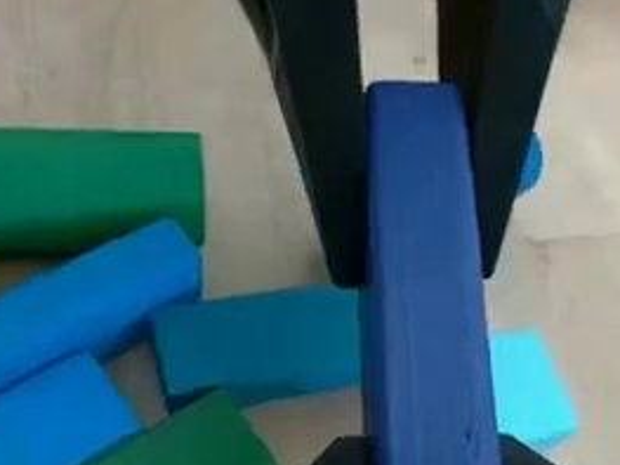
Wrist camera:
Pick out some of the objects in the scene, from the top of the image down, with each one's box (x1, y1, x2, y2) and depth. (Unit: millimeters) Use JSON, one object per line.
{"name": "blue wooden block", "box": [153, 286, 361, 408], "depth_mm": 181}
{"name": "light turquoise block", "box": [490, 330, 578, 451], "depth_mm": 183}

